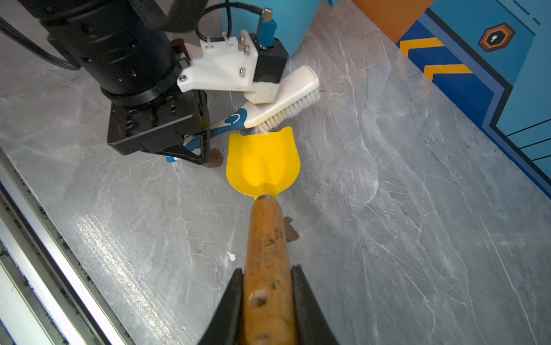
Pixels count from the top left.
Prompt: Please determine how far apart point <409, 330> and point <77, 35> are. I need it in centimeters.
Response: 44.8 cm

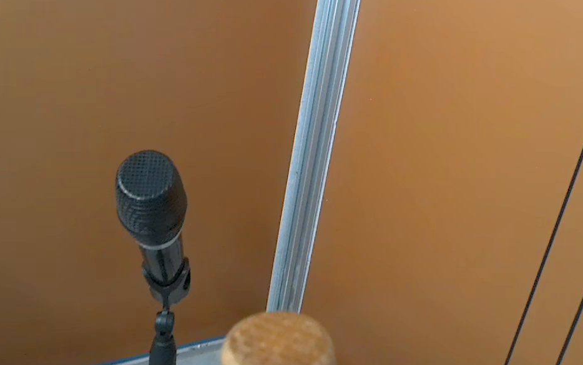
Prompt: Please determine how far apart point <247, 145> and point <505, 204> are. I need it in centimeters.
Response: 33.8 cm

